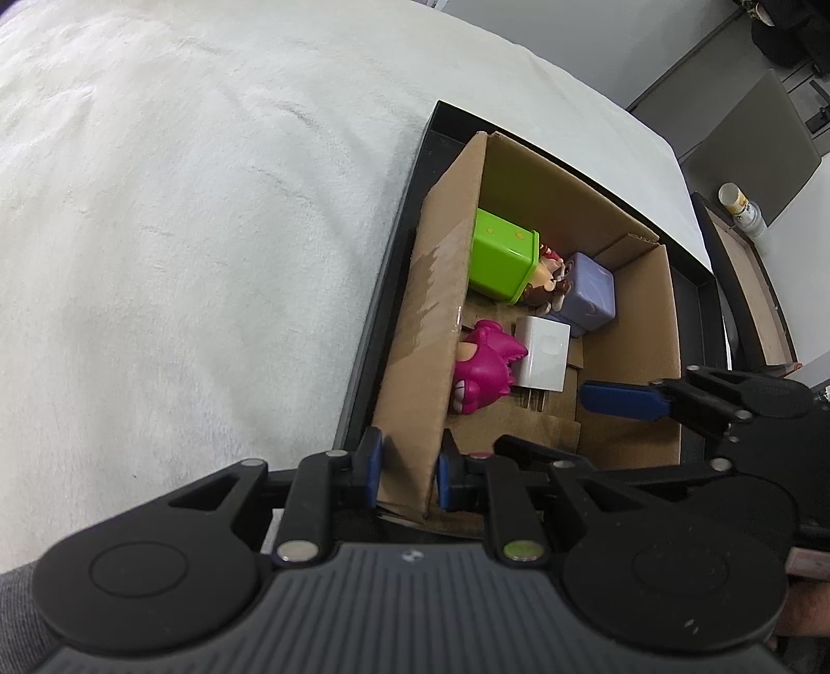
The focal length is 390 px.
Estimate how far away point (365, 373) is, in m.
0.214
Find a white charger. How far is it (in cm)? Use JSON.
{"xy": [545, 338], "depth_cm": 24.4}
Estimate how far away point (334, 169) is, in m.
0.263
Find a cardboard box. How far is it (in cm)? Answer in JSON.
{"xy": [499, 176], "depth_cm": 21.9}
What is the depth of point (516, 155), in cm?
20.3
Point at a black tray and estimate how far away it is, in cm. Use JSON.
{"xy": [451, 127], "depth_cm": 31.0}
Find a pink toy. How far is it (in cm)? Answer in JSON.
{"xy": [482, 377], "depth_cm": 20.3}
